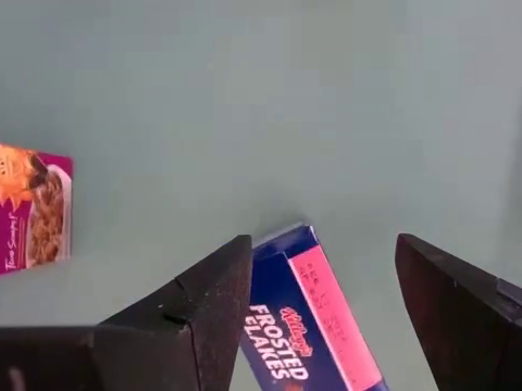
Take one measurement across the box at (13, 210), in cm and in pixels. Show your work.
Actual size ≈ 7.1 cm
Edge pixels: (13, 147), (13, 270)
Apparent size = 270 - 147 = 123 px
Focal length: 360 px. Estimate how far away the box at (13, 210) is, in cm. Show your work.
Distance = focal length × actual size / apparent size = 360 × 7.1 / 123 = 20.8 cm
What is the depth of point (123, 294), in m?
0.262
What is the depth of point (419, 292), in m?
0.090
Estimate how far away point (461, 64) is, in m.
0.258
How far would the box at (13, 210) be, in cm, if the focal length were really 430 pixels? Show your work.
Distance = focal length × actual size / apparent size = 430 × 7.1 / 123 = 24.8 cm
